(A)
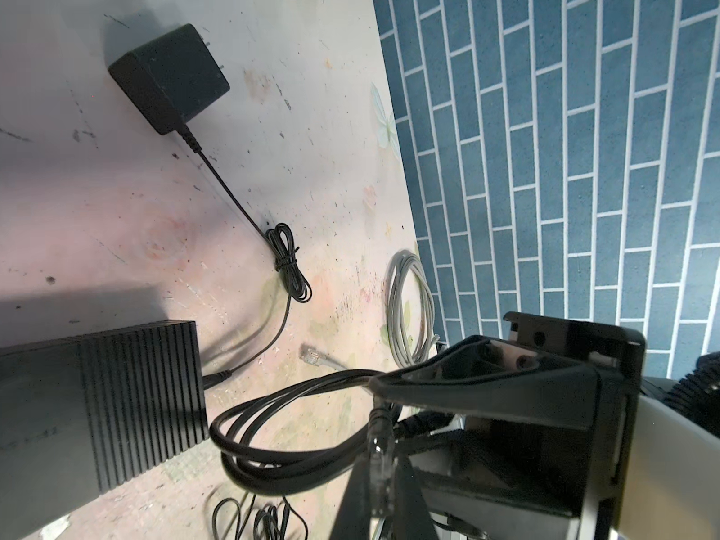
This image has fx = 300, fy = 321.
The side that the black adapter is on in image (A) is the left.
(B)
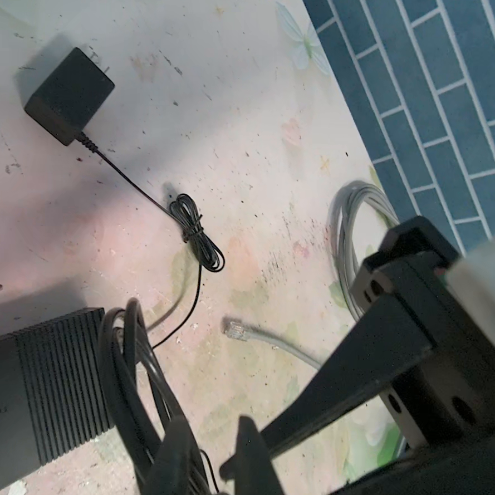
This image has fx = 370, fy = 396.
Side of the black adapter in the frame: left.
